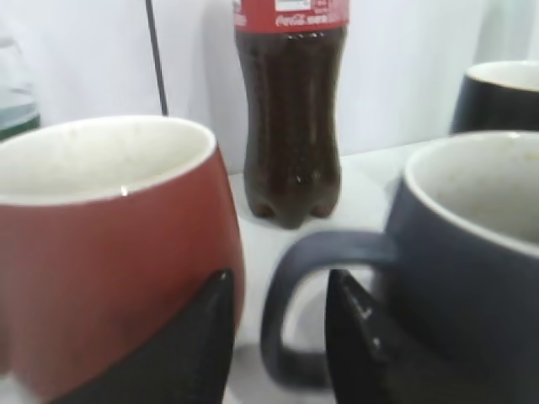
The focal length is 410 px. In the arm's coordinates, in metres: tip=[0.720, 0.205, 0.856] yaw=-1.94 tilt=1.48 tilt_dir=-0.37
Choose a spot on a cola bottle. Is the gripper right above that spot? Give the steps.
Cola bottle: pixel (289, 39)
Spot straight below the gripper: (280, 328)
Error right in the picture ≈ 0.009 m
Error up in the picture ≈ 0.112 m
Picture right, in the arm's axes = (cos(yaw), sin(yaw)) = (cos(-1.94), sin(-1.94)) = (-0.361, -0.933)
Picture up, in the arm's axes = (-sin(yaw), cos(yaw)) = (0.933, -0.361)
Move = error right × picture right + error up × picture up = 0.009 × (-0.361, -0.933) + 0.112 × (0.933, -0.361) = (0.101, -0.049) m
Goal = tip + move = (0.720, 0.205) + (0.101, -0.049) = (0.821, 0.156) m
Length of the move = √(0.101² + (-0.049)²) = 0.112 m
Lined up (within 0.02 m)? 0.112 ≥ 0.02, so no
